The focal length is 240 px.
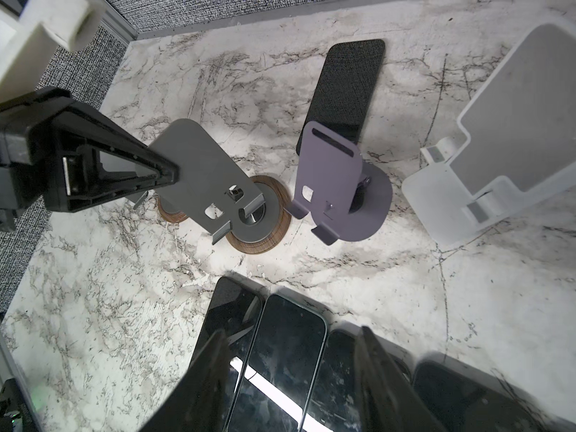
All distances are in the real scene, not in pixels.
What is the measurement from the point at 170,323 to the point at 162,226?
5.38 inches

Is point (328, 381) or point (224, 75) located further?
point (224, 75)

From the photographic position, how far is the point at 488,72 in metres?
0.231

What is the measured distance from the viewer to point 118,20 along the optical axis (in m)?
0.591

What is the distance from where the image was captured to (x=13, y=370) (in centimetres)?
46.4

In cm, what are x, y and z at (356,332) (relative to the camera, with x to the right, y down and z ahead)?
(6.3, 10.1, 23.1)

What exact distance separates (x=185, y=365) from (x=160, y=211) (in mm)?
207

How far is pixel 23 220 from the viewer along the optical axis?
0.565 m

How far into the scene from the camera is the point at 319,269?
258mm

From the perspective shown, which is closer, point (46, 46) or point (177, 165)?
point (46, 46)

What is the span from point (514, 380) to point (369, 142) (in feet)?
0.708

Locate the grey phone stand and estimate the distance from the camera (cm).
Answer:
[200, 160], 21.1 cm

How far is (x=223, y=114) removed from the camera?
1.236 ft

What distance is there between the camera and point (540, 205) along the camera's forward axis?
19.4 cm

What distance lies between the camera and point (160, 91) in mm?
473

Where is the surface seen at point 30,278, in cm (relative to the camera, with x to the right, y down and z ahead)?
(-57.2, 13.0, 52.3)

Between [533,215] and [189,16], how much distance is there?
2.127 ft

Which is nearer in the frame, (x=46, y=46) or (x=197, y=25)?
(x=46, y=46)
